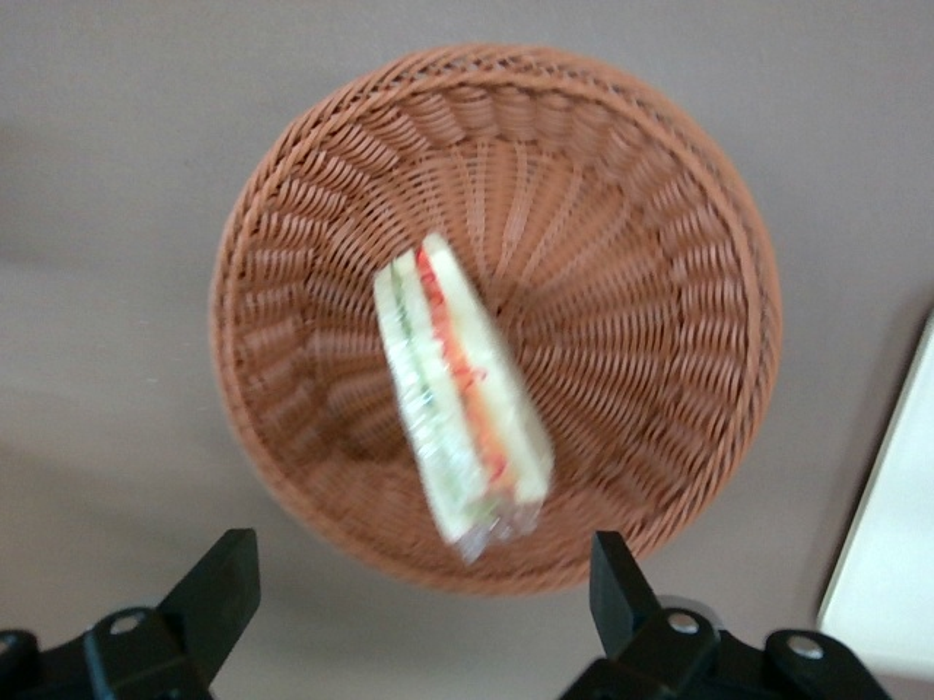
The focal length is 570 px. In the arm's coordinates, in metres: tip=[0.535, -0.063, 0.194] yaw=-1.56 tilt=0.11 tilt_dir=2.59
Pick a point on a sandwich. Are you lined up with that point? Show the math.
Sandwich: at (458, 395)
Spot straight below the gripper: (453, 425)
Offset right in the image ≈ 0.002 m
Offset up in the image ≈ 0.010 m
Image right, in the arm's axes = (cos(yaw), sin(yaw)) = (cos(-1.56), sin(-1.56)) = (0.011, -1.000)
Image up, in the arm's axes = (-sin(yaw), cos(yaw)) = (1.000, 0.011)
Move = offset right × image right + offset up × image up = 0.002 × (0.011, -1.000) + 0.010 × (1.000, 0.011) = (0.010, -0.002) m
Goal = tip + move = (0.535, -0.063) + (0.010, -0.002) = (0.545, -0.065) m
Distance to move = √(0.010² + (-0.002)²) = 0.010 m
Lined up (within 0.02 m)? 0.010 < 0.02, so yes
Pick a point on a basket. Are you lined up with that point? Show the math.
Basket: at (644, 292)
Spot straight below the gripper: (453, 425)
Offset right in the image ≈ 0.101 m
Offset up in the image ≈ 0.045 m
Image right, in the arm's axes = (cos(yaw), sin(yaw)) = (cos(-1.56), sin(-1.56)) = (0.011, -1.000)
Image up, in the arm's axes = (-sin(yaw), cos(yaw)) = (1.000, 0.011)
Move = offset right × image right + offset up × image up = 0.101 × (0.011, -1.000) + 0.045 × (1.000, 0.011) = (0.046, -0.101) m
Goal = tip + move = (0.535, -0.063) + (0.046, -0.101) = (0.581, -0.164) m
Distance to move = √(0.046² + (-0.101)²) = 0.111 m
Lined up (within 0.02 m)? 0.111 ≥ 0.02, so no
